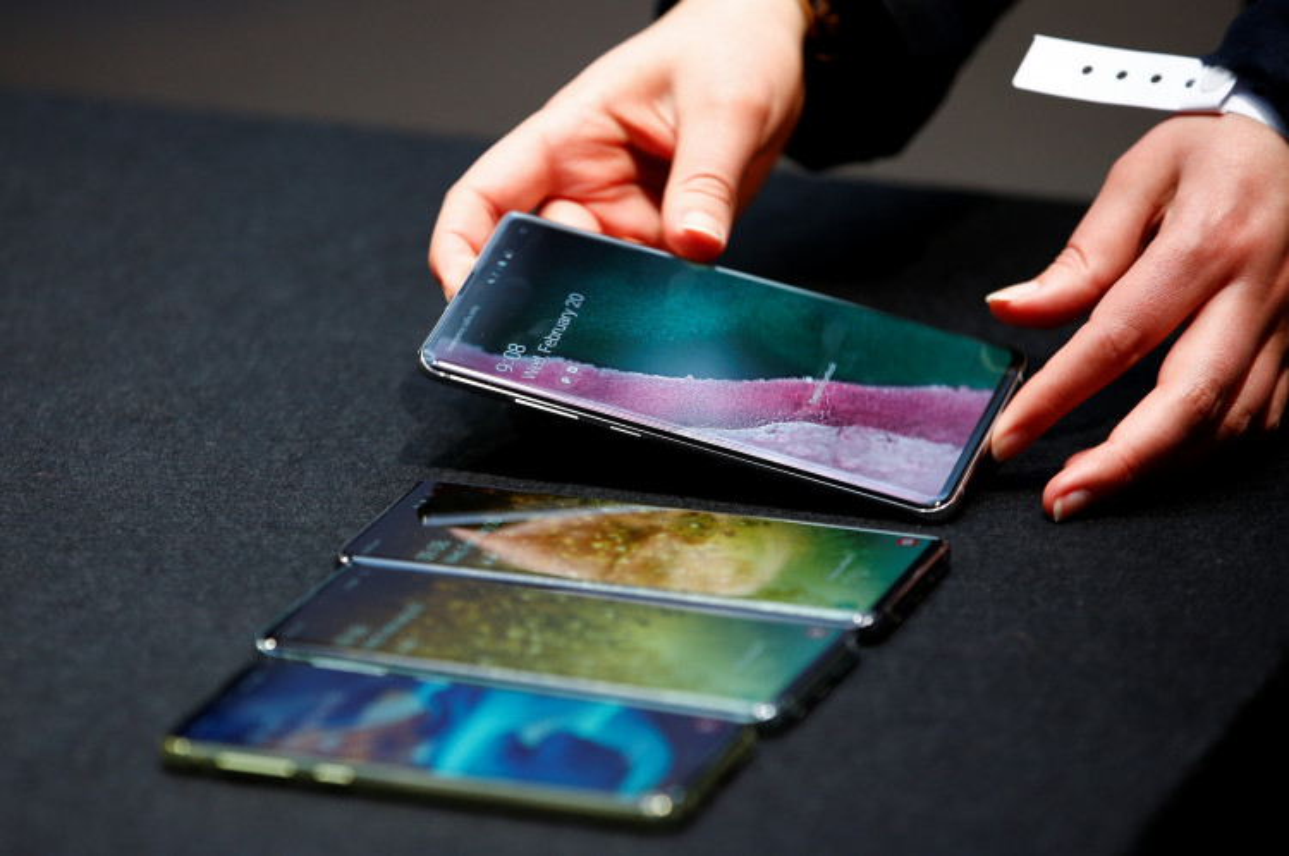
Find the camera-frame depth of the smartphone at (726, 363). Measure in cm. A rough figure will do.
The smartphone at (726, 363) sits about 55 cm away.

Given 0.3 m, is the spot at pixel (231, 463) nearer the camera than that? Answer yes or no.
no

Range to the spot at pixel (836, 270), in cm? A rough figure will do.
Depth: 71 cm.

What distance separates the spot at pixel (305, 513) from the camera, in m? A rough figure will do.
The spot at pixel (305, 513) sits about 0.53 m away.

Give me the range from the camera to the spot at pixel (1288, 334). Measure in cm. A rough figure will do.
I'd estimate 56 cm.

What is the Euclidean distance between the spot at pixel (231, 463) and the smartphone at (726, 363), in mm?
That's roughly 137 mm.

